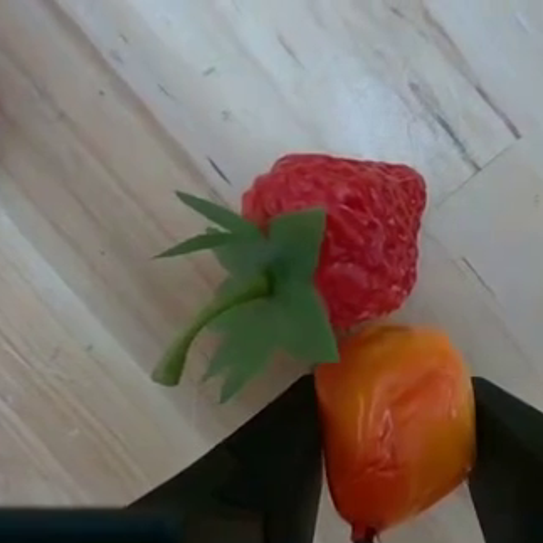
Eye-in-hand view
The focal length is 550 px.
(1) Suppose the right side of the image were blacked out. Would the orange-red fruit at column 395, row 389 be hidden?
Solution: Yes
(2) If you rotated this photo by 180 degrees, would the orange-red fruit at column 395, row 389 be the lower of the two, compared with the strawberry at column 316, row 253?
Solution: No
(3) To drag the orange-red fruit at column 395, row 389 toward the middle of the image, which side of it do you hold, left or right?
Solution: Left
